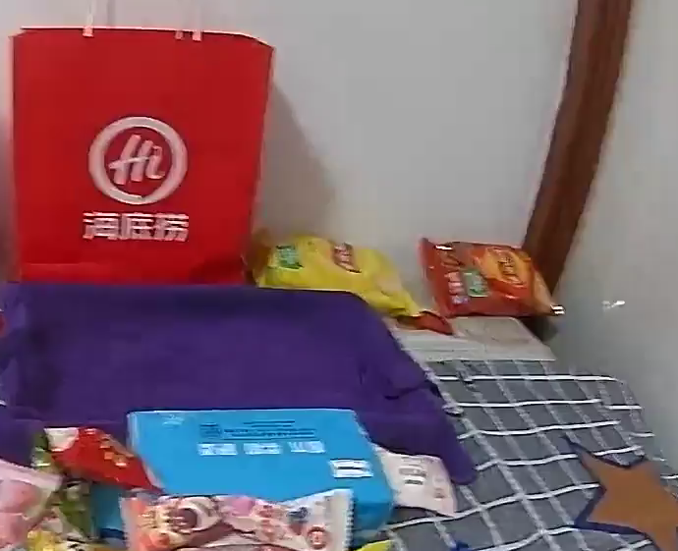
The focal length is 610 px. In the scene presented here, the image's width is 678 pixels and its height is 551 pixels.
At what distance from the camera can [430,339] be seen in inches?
26.32

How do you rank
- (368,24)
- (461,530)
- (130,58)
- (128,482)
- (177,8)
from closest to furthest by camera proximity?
1. (128,482)
2. (461,530)
3. (130,58)
4. (177,8)
5. (368,24)

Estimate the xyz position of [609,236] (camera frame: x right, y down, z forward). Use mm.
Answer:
(381, -69, 785)

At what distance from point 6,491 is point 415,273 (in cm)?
64.1

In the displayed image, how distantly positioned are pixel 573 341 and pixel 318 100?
1.593 ft

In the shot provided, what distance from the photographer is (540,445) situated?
0.53m

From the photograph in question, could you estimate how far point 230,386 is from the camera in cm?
49.3

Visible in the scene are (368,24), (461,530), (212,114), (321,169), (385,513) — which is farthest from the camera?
(321,169)

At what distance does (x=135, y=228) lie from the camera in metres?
0.55

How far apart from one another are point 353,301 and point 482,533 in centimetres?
28.5

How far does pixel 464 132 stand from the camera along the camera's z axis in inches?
30.70

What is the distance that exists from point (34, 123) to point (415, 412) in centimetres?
40.7

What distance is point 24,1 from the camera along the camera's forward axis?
507 millimetres

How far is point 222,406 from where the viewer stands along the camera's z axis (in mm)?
465

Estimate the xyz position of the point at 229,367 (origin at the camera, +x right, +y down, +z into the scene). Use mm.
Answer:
(-95, 80, 516)

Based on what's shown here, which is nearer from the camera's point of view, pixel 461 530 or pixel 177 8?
pixel 461 530

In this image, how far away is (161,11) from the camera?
0.57m

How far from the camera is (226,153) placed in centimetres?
54.9

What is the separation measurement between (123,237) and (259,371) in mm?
183

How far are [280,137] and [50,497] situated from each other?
0.50 meters

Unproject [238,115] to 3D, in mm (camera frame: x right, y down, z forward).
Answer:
(-84, -147, 535)

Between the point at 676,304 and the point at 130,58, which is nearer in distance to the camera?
the point at 130,58

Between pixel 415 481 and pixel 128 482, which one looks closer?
pixel 128 482
